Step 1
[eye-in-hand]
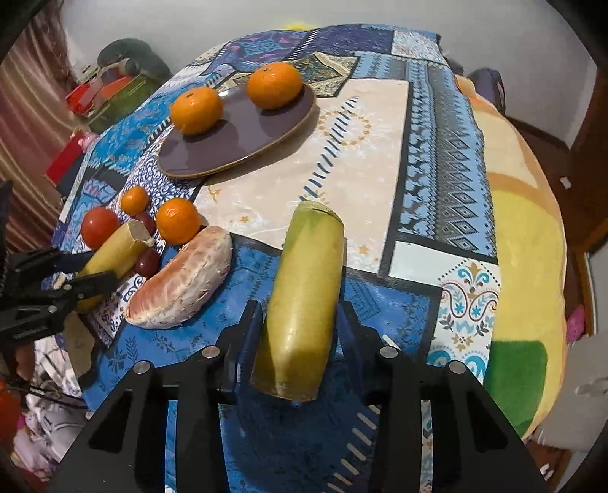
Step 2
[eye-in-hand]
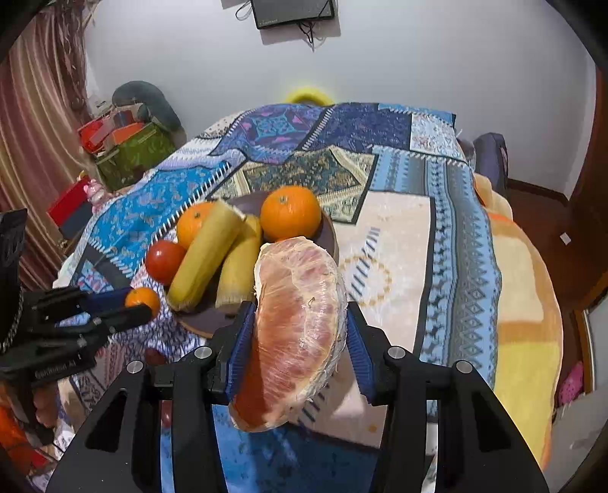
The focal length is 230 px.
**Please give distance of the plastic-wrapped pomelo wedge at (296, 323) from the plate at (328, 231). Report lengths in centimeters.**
~14.9 cm

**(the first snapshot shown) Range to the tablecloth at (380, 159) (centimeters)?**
~18.6 cm

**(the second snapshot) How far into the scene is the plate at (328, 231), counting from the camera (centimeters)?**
~23.7 cm

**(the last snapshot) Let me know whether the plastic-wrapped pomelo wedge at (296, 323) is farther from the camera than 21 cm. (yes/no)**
No

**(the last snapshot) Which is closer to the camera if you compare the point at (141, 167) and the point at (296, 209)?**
The point at (296, 209)

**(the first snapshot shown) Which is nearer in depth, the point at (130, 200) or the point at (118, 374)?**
The point at (118, 374)

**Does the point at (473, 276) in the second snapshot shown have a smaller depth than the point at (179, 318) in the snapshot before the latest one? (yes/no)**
No

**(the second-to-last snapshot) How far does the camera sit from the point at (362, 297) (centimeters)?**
~13.6 cm

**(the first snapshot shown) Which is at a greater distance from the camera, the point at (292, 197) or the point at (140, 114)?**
The point at (140, 114)

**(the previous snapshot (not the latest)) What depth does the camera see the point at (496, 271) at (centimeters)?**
~12.1 cm

